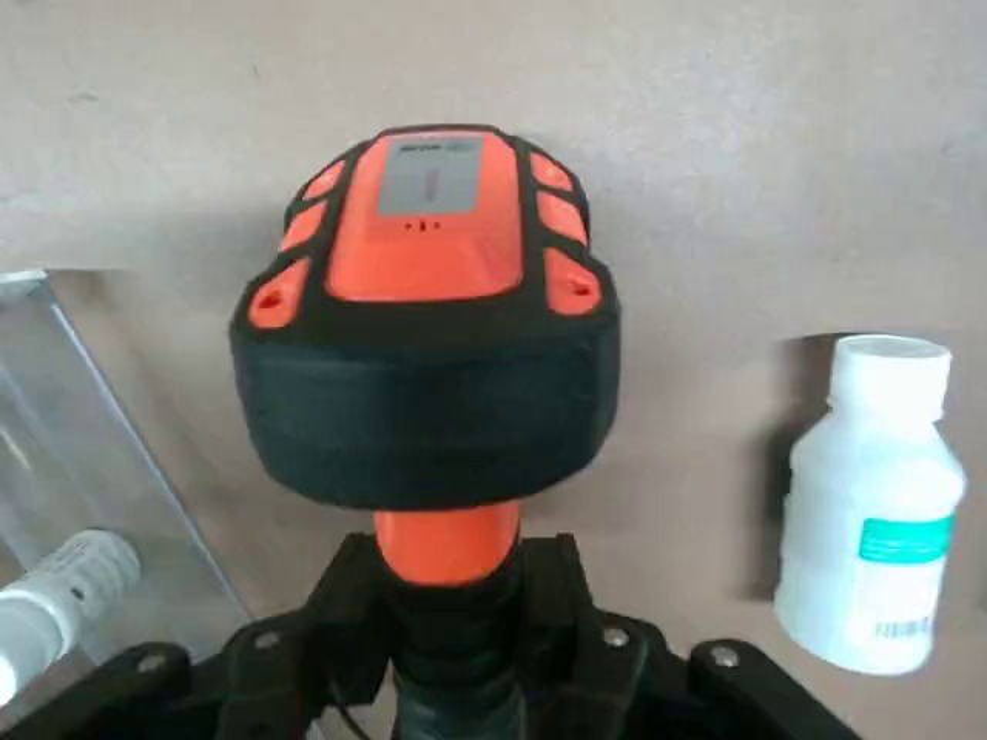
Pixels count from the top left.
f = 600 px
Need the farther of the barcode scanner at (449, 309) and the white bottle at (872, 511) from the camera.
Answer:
white bottle
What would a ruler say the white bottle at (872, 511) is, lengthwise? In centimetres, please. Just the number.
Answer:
10.4
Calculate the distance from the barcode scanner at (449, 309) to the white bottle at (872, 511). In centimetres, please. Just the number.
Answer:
15.2
